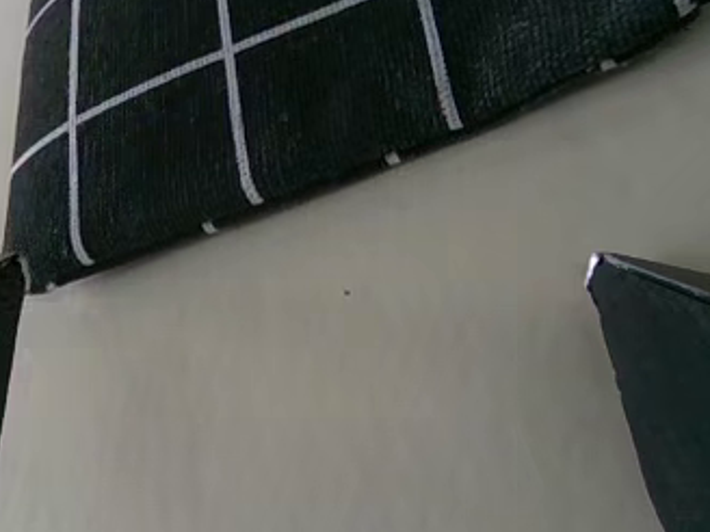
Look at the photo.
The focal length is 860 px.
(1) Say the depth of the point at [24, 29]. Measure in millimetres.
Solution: The camera is 193 mm from the point at [24, 29].
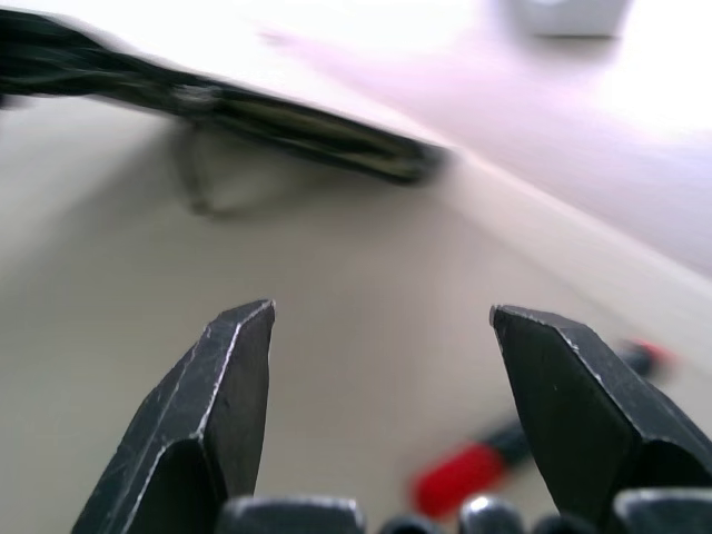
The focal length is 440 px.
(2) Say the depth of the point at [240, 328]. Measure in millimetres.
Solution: The camera is 77 mm from the point at [240, 328].
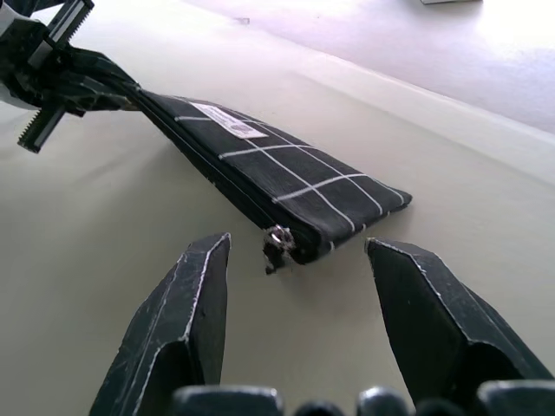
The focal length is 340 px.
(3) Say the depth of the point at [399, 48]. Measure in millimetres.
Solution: The camera is 360 mm from the point at [399, 48].
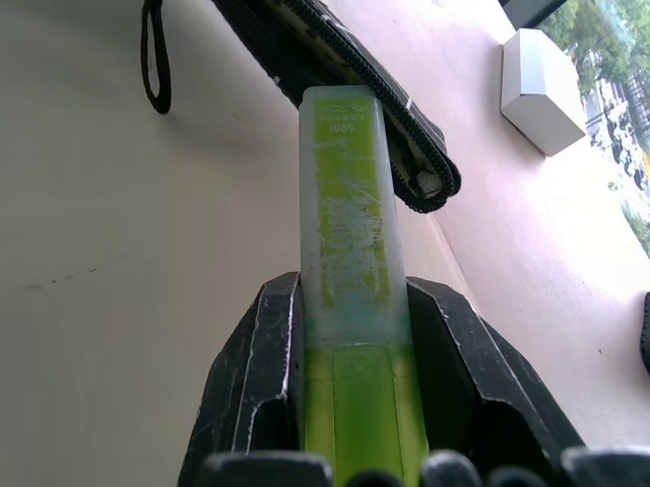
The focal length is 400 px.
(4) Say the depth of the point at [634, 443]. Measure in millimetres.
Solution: The camera is 278 mm from the point at [634, 443].
